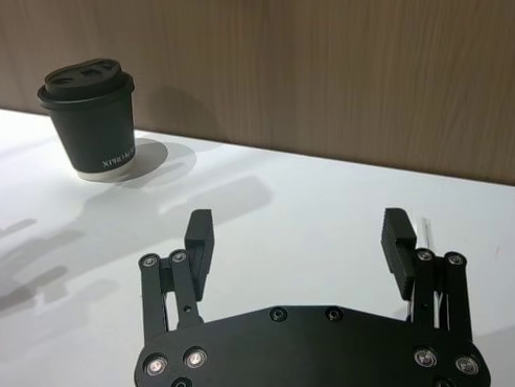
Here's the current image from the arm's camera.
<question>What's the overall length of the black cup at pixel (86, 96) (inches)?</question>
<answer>4.7 in</answer>
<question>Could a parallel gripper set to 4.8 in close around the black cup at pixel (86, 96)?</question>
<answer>yes</answer>
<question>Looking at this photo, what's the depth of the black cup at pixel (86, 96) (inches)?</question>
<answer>14.7 in</answer>
